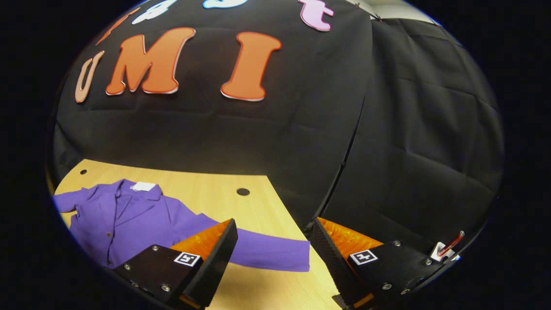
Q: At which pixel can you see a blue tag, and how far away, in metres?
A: I can't answer that: there isn't a blue tag in the photo.
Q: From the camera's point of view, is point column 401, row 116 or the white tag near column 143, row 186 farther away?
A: Point column 401, row 116
